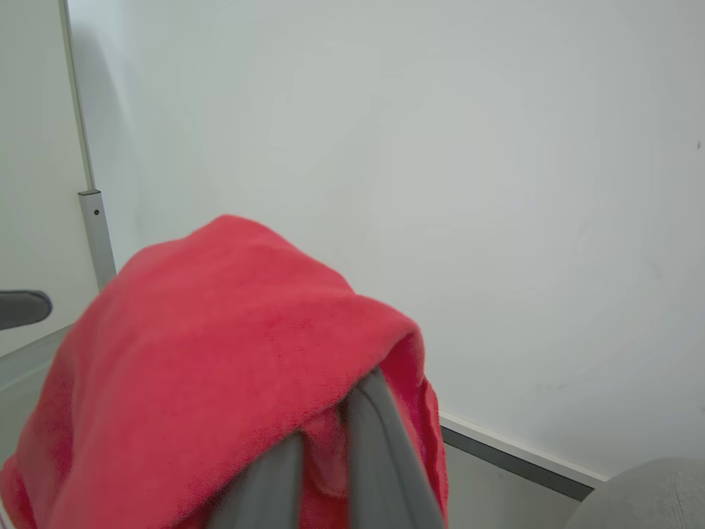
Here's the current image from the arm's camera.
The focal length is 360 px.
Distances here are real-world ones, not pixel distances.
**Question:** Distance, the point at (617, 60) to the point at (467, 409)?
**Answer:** 574 millimetres

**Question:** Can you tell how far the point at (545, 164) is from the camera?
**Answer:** 507 millimetres

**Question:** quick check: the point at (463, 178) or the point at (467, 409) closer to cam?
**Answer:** The point at (463, 178)

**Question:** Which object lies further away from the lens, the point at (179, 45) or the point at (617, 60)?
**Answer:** The point at (179, 45)

